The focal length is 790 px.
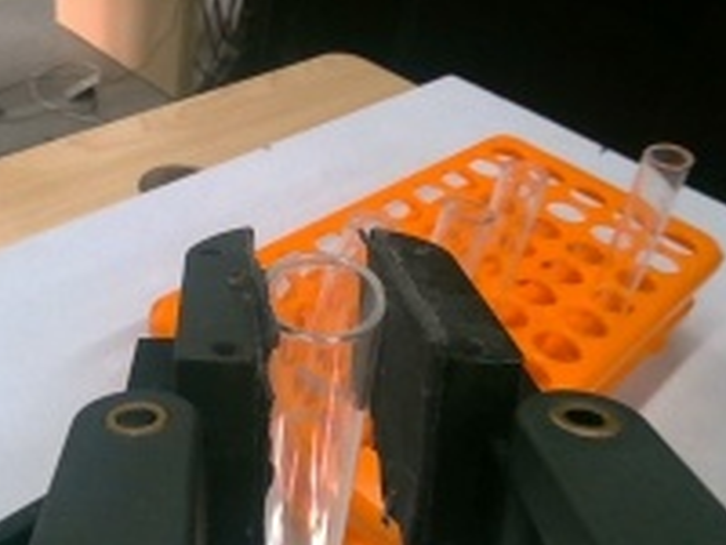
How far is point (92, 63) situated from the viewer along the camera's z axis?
6.612ft

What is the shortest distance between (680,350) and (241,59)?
1266 millimetres

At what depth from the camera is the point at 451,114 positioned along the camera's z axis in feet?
1.824

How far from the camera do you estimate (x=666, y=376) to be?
0.382 metres

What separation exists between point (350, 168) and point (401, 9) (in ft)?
3.290

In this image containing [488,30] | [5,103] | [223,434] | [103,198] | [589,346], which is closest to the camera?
[223,434]

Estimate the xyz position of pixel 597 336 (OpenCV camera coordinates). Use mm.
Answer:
(88, 25, 322)

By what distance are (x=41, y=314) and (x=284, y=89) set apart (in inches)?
12.30

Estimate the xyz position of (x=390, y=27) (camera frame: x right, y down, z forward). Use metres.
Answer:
(0.042, -0.431, 1.419)

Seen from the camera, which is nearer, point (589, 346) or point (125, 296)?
point (589, 346)

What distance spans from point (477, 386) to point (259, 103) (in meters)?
0.503

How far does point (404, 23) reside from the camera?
1399 mm

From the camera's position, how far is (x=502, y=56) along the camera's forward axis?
1290 mm

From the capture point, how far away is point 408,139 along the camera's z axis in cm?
51.6

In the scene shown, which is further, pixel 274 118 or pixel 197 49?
pixel 197 49

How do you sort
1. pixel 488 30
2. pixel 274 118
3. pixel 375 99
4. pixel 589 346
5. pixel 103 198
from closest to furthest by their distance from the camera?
pixel 589 346 < pixel 103 198 < pixel 274 118 < pixel 375 99 < pixel 488 30

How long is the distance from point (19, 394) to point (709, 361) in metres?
0.312

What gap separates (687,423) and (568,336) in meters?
0.090

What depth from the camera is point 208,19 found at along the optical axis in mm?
1758

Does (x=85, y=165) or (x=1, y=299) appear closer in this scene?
(x=1, y=299)

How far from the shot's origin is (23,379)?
29.3 cm

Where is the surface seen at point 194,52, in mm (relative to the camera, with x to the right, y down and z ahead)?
(-395, -513, 1808)

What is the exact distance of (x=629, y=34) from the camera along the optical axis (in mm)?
1143
